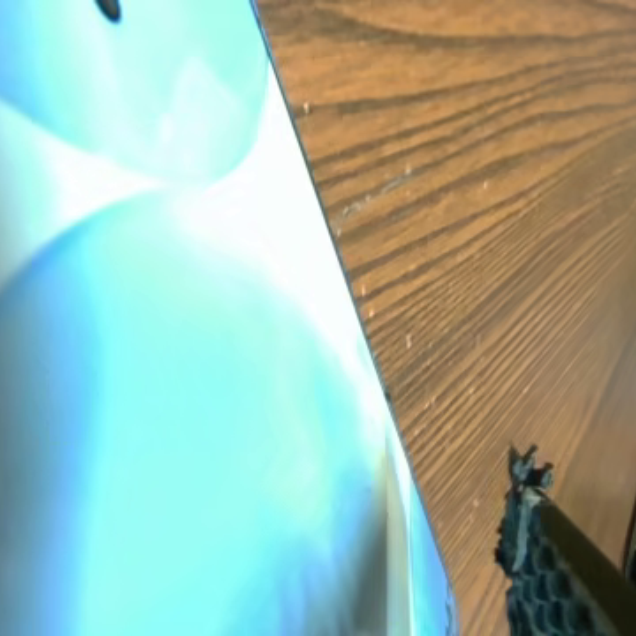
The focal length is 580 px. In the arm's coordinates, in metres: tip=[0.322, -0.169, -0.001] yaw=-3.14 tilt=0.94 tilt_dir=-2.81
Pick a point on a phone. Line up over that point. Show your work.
Phone: at (106, 458)
Going straight down, the gripper lands at: (302, 494)
Gap right in the picture ≈ -0.034 m
Gap up in the picture ≈ 0.019 m
Picture right, in the arm's axes = (cos(yaw), sin(yaw)) = (cos(-3.14), sin(-3.14)) = (-1.000, -0.002)
Picture up, in the arm's axes = (-sin(yaw), cos(yaw)) = (0.002, -1.000)
Move = gap right × picture right + gap up × picture up = -0.034 × (-1.000, -0.002) + 0.019 × (0.002, -1.000) = (0.034, -0.019) m
Target = tip + move = (0.322, -0.169) + (0.034, -0.019) = (0.356, -0.188) m
Distance to move = √(0.034² + (-0.019)²) = 0.039 m
Lined up to begin with (within 0.02 m)? 0.039 ≥ 0.02, so no
